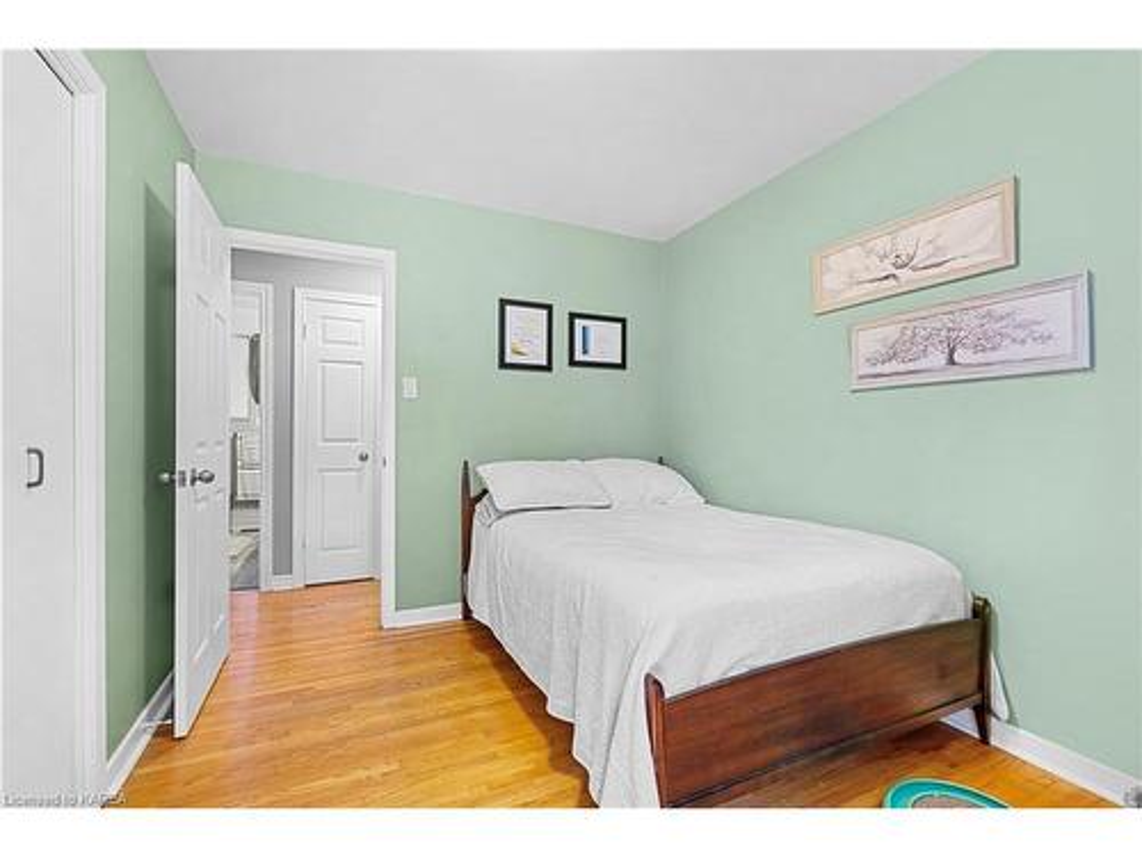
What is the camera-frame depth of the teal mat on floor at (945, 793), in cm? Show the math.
Edges: (881, 802), (1005, 802)
Real size parallel to the image plane ≈ 34.1 cm
Size in pixels = 1005 − 881 = 124 px
Focal length ≈ 510 px
Depth = focal length × real size / size in pixels = 510 × 34.1 / 124 = 140.2 cm
